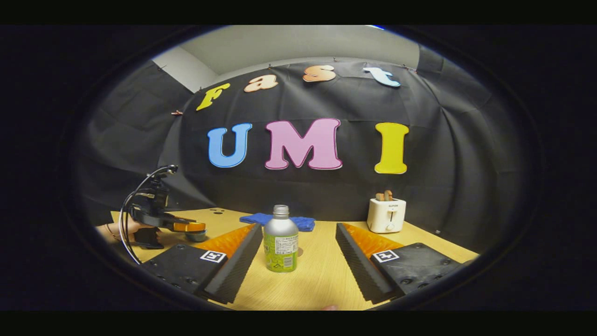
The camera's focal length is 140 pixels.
point (227,199) → point (272,237) length (centimeters) = 65.2
farther of point (352,124) and point (272,237) = point (352,124)
camera-to-point (234,227) distance (centimeters) = 51.3
